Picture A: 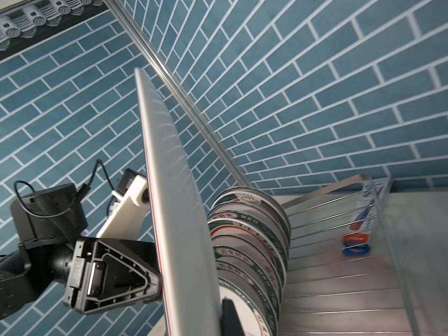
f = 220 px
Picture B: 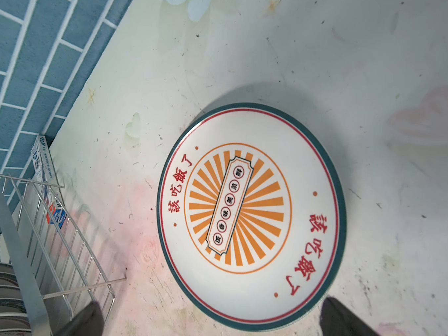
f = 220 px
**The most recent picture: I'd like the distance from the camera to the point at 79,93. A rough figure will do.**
Approx. 431 mm

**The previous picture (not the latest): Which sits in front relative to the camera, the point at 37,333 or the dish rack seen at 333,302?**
The dish rack seen at 333,302

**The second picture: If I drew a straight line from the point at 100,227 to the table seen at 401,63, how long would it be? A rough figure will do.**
Approx. 386 mm

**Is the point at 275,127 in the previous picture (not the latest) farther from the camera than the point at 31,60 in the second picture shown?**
Yes

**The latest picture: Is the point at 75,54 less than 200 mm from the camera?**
No

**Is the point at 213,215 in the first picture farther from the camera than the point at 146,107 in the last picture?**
Yes

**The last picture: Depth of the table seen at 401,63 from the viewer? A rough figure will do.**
Approx. 158 mm

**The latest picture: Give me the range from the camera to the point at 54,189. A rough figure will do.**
Approx. 422 mm

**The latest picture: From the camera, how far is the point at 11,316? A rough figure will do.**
Approx. 311 mm

